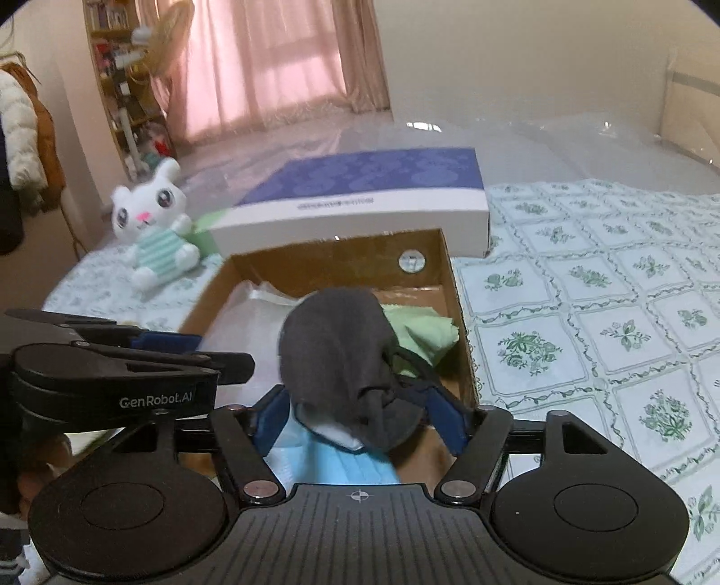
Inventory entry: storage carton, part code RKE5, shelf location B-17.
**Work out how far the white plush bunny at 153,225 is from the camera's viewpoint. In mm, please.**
Close to 401mm.

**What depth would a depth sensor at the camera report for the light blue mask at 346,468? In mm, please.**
Around 177mm.

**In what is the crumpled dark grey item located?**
In an open brown box

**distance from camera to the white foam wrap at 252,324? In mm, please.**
Close to 254mm.

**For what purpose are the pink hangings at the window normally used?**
Blocking light and providing privacy

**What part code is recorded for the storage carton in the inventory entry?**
RKE5

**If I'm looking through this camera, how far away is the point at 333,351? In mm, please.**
Depth: 200mm.

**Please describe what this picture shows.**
A black gripper is positioned before an open box of crumpled fabric-like items on a floral-patterned surface, with a plush toy and a curtained window in the background.

